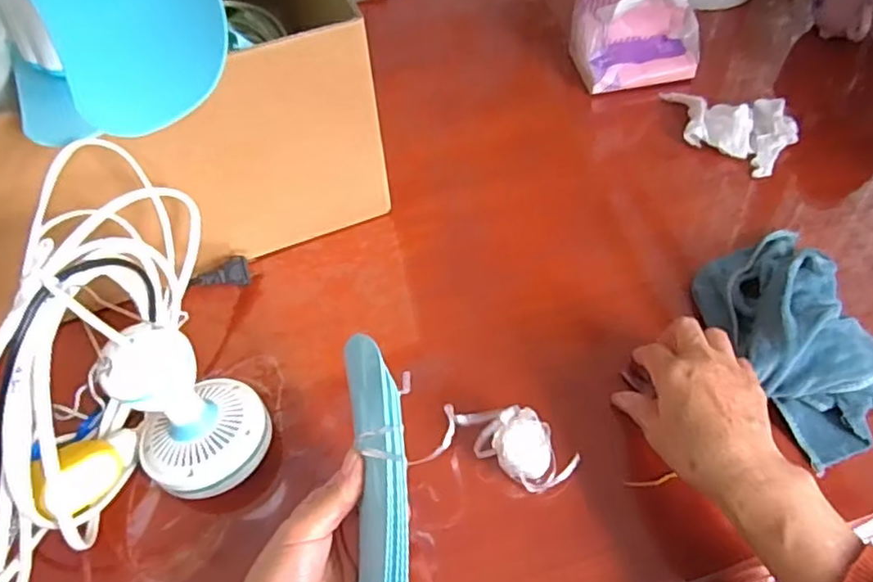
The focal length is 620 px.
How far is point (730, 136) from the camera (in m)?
0.62
